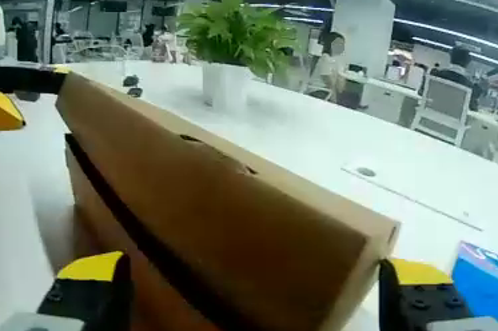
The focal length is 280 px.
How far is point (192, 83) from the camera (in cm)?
114.9
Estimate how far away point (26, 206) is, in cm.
25.9
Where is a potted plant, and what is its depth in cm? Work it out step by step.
Pixel: (239, 38)
Edge pixels: (205, 61), (289, 26)
Apparent size = sqrt((289 - 205)**2 + (61 - 26)**2) = 91 px
Real size ~ 25.2 cm
Depth = focal length * real size / apparent size = 280 * 25.2 / 91 = 77.5 cm
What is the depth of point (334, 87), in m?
3.075
